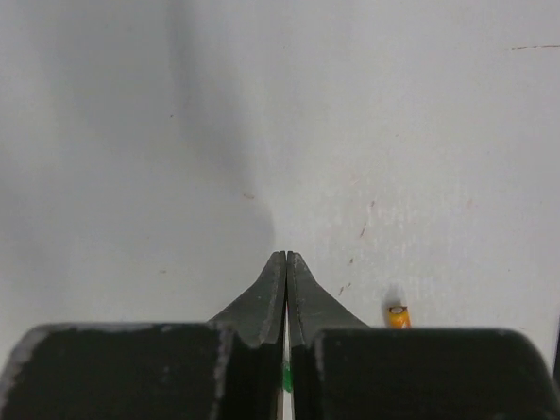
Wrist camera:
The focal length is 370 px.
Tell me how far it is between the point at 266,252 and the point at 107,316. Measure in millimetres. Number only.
85
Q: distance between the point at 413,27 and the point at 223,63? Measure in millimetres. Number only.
84
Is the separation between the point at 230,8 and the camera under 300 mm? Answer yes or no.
yes
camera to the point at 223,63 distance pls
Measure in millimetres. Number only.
160
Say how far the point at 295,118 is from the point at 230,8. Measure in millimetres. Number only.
53
